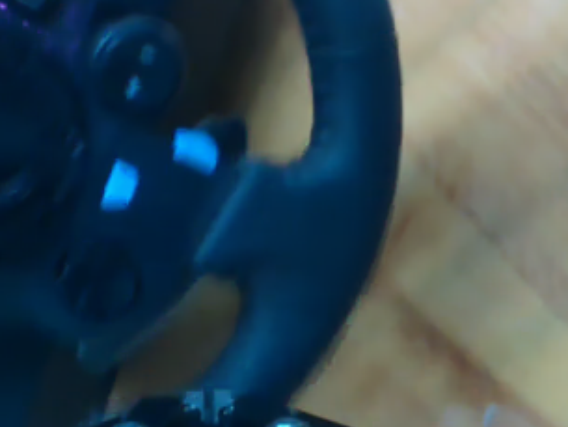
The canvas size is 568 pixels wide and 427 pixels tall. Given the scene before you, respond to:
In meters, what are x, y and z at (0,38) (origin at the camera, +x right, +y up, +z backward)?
(-0.084, 0.052, -0.243)

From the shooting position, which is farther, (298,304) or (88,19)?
(298,304)

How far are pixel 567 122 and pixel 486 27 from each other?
52 mm

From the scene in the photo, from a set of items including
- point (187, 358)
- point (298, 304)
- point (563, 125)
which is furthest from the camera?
point (187, 358)

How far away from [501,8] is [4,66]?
212mm

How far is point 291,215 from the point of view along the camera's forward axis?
10.96 inches

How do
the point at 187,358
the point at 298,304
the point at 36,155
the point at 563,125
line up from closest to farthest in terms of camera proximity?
1. the point at 36,155
2. the point at 298,304
3. the point at 563,125
4. the point at 187,358

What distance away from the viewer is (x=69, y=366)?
353 millimetres

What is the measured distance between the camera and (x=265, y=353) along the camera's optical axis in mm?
285

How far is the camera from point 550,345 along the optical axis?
0.346 m

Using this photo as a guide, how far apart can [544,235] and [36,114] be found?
20.8cm

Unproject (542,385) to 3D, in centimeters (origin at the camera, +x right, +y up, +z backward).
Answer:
(10.2, -6.7, -34.6)

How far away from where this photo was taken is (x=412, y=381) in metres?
0.363

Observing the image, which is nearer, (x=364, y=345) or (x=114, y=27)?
(x=114, y=27)

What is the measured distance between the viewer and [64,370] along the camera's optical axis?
1.148 feet

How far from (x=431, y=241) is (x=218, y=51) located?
0.124 m

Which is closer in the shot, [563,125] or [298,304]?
[298,304]

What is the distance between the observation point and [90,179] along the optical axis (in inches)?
10.41

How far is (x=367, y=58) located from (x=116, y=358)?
0.137 metres

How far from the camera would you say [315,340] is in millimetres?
286

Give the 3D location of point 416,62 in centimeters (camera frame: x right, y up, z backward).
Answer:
(5.7, 6.6, -36.9)

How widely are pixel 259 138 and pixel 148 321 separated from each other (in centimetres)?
13.4

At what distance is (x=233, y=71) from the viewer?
0.399m
